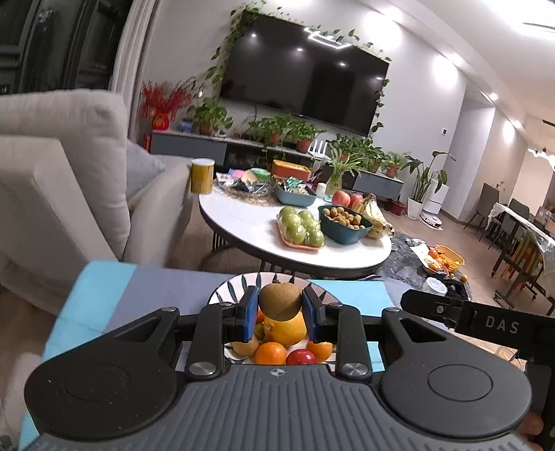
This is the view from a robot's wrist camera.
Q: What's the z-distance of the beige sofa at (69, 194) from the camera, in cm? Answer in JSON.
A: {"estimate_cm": 31.6}
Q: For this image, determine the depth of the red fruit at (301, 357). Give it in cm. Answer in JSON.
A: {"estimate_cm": 23.9}
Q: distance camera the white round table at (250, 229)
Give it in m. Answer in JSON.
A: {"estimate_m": 0.780}
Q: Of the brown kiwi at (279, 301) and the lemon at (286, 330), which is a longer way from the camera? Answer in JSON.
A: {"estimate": "lemon"}
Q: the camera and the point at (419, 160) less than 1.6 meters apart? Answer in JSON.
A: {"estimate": false}
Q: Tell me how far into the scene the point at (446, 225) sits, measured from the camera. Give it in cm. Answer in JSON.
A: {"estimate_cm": 337.3}
